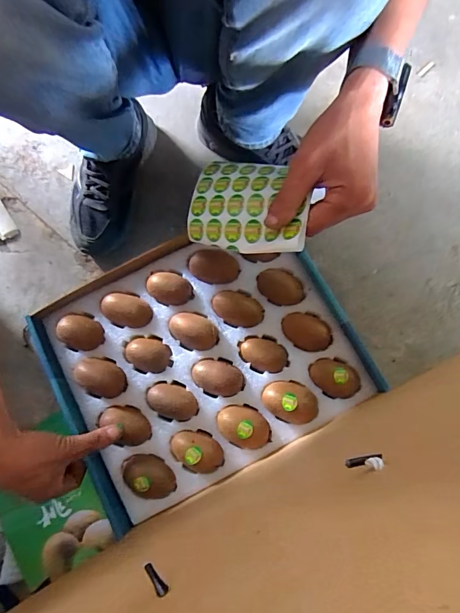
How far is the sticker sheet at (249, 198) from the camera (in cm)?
36.8
